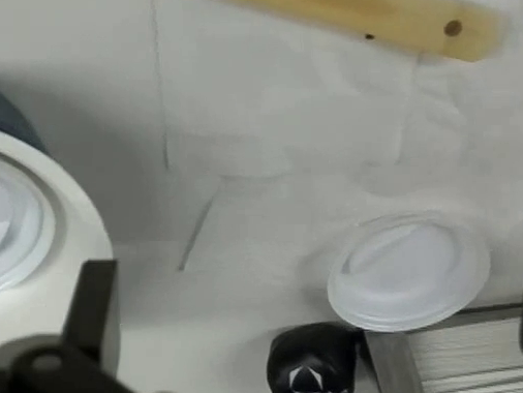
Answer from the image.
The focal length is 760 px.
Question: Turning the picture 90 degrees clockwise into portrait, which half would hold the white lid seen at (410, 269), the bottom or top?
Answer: Bottom

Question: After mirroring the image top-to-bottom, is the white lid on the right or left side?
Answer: Right

